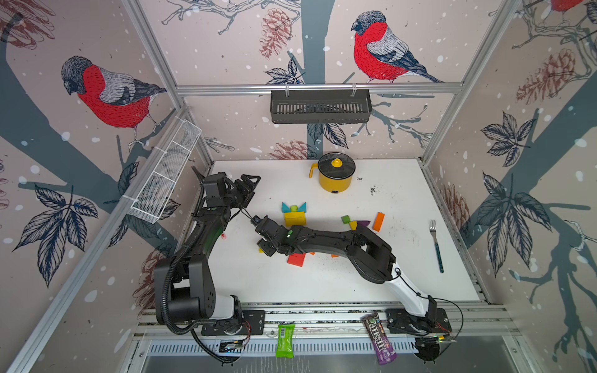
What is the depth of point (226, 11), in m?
0.76
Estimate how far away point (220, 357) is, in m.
0.69
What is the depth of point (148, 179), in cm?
71.8
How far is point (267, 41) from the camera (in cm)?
84.1
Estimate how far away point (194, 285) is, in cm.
43.4
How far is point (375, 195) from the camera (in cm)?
108.5
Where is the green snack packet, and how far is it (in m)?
(285, 332), 0.716 m
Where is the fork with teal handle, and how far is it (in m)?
(432, 223), 0.962 m
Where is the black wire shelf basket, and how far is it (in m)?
(305, 106), 1.075 m
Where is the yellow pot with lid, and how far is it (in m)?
(336, 169), 1.101 m
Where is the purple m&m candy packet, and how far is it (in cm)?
(386, 353), 68.2 cm
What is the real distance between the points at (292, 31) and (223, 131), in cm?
55.2
